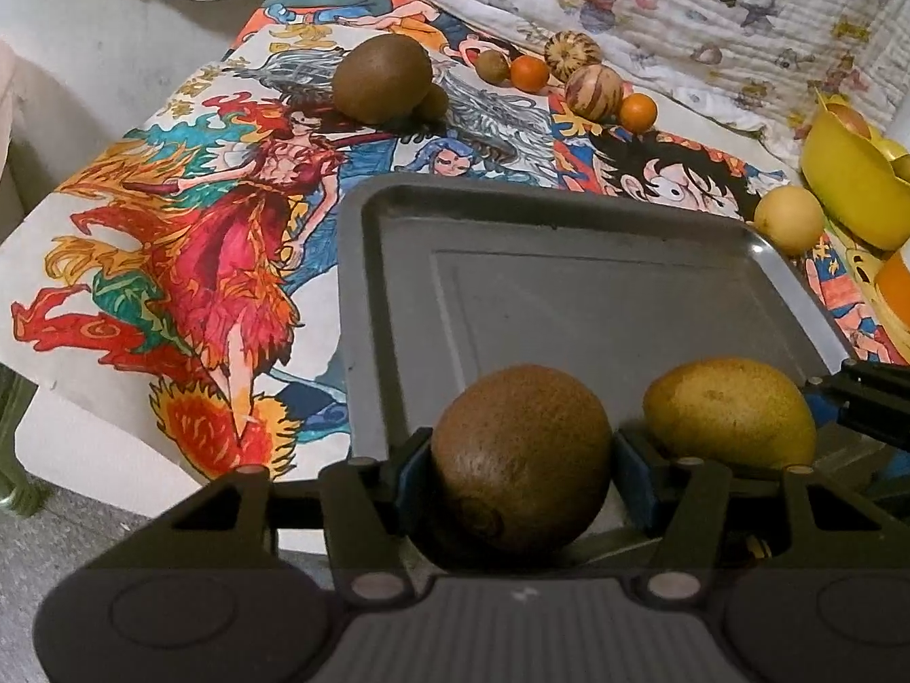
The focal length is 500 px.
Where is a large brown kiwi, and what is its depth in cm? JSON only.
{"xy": [523, 445], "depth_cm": 12.9}
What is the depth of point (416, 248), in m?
0.234
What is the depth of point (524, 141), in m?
0.339
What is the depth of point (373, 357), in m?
0.171
